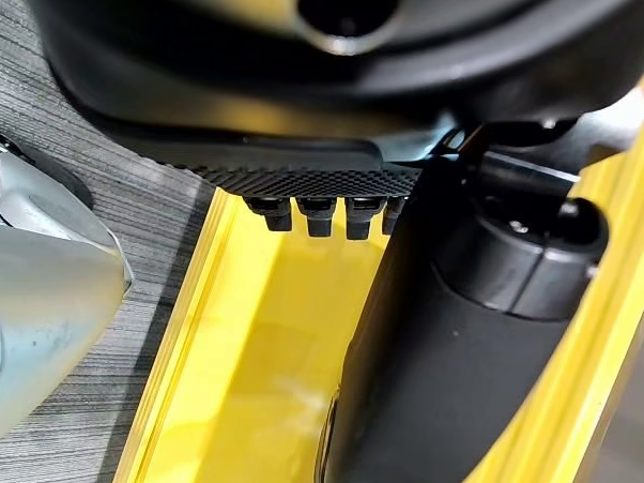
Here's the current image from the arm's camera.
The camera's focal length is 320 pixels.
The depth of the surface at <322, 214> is 179 mm.
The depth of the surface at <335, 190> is 102 mm.
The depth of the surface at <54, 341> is 182 mm.
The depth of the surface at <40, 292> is 183 mm.
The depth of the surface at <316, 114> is 52 mm.
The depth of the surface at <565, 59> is 40 mm.
